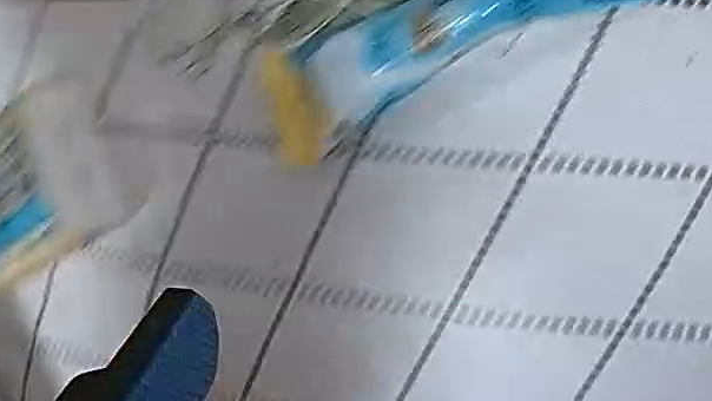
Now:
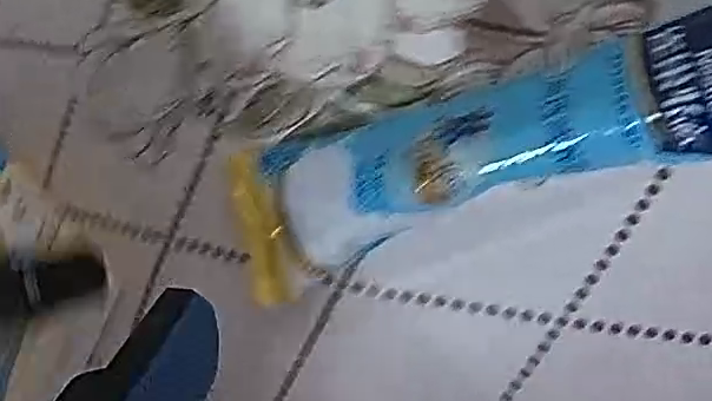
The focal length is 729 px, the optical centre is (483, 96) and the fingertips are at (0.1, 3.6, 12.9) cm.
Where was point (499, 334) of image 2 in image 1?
[484, 178]
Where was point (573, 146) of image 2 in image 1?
out of view
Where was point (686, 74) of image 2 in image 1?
out of view
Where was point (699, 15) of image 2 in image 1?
out of view
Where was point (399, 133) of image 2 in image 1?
[399, 13]
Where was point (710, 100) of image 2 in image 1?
out of view
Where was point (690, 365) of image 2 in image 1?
[639, 190]
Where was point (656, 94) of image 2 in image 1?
out of view
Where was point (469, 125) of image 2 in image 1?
out of view
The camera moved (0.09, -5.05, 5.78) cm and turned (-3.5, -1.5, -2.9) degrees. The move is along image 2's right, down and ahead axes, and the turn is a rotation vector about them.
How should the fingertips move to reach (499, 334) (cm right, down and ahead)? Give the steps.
In image 1: (484, 178)
Lens distortion: small
Without the rotation = (484, 178) rotated by (3.5, 1.5, 2.9) degrees = (500, 134)
Disparity in y = 134 − 334 = -200 px
Pixels from centre = 134 − 96 = 38 px
Depth = (focal length × move down − pixels from centre × move ahead) / disparity = (729 × (-5.05) − 38 × 5.78) / (-200) = (-3681.45 − 219.64) / (-200) = -3901.09 / (-200) = 19.5 cm
Right of the camera ≈ 0.5 cm
Down from the camera ≈ 6.6 cm
From the fingertips = (right, down, depth) − fingertips = (0.5, 6.6, 19.5) − (0.1, 3.6, 12.9) = (0.4, 3.0, 6.6) cm
Is that point where the fingertips would close? no
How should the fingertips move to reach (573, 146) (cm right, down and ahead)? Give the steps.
In image 1: out of view, so can't triangulate
Depth by eye ≈ 16.2 cm
Right of the camera = (x − centre x) × depth / focal length = (573 − 483) × 16.2 / 729 = 2.0 cm
Down from the camera = (y − centre y) × depth / focal length = (146 − 96) × 16.2 / 729 = 1.1 cm
From the fingertips = (right, down, depth) − fingertips = (2.0, 1.1, 16.2) − (0.1, 3.6, 12.9) = (1.9, -2.5, 3.3) cm
Is that point where the fingertips would close? no
